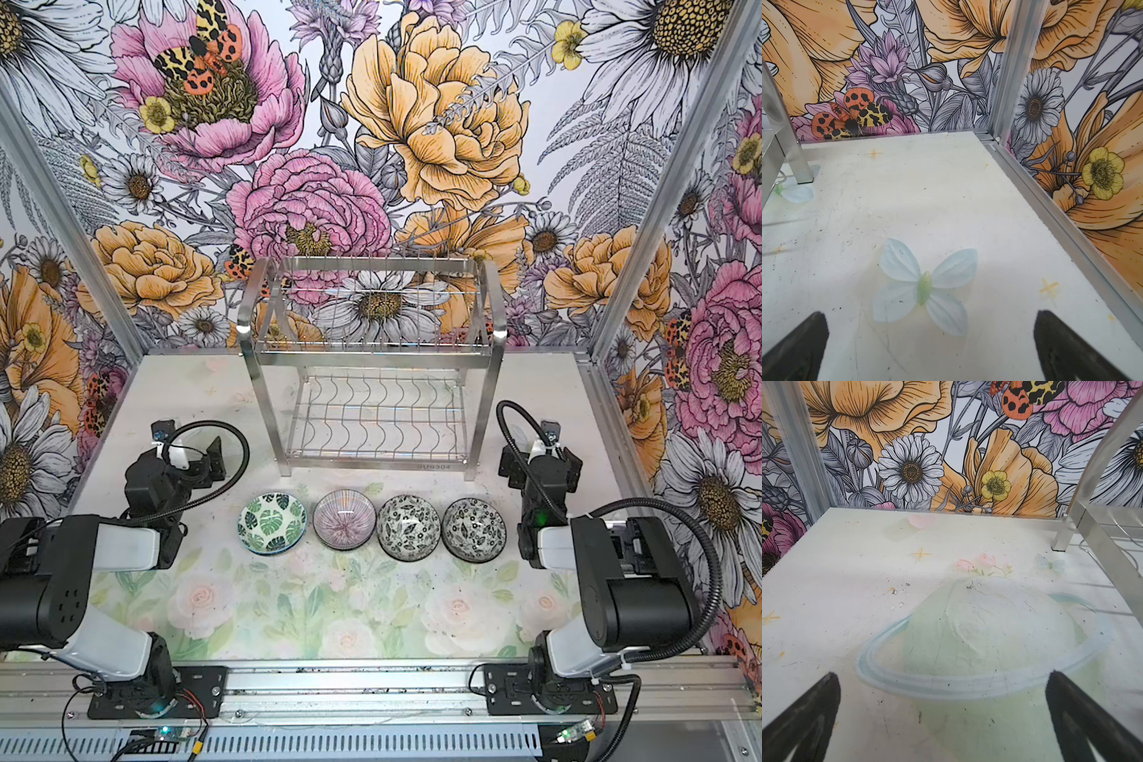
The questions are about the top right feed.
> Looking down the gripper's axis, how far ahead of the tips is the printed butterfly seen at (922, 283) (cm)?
9.2
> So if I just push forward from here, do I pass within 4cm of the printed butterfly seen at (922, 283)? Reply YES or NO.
NO
